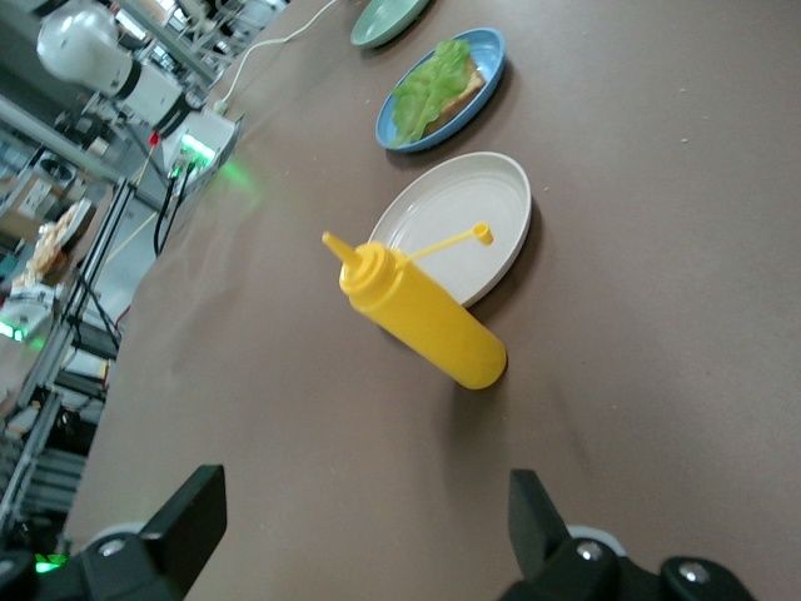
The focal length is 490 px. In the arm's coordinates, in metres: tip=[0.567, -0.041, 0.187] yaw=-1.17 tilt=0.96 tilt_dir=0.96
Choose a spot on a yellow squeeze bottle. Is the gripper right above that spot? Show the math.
Yellow squeeze bottle: at (388, 288)
Spot straight below the gripper: (578, 554)
Error right in the picture ≈ -0.033 m
Error up in the picture ≈ 0.130 m
Picture right, in the arm's axes = (cos(yaw), sin(yaw)) = (cos(-1.17), sin(-1.17)) = (0.390, -0.921)
Picture up, in the arm's axes = (-sin(yaw), cos(yaw)) = (0.921, 0.390)
Move = error right · picture right + error up · picture up = -0.033 · (0.390, -0.921) + 0.130 · (0.921, 0.390) = (0.107, 0.081) m
Goal = tip + move = (0.567, -0.041) + (0.107, 0.081) = (0.674, 0.040) m
Distance to move = √(0.107² + 0.081²) = 0.134 m
Lined up (within 0.02 m)? 0.134 ≥ 0.02, so no
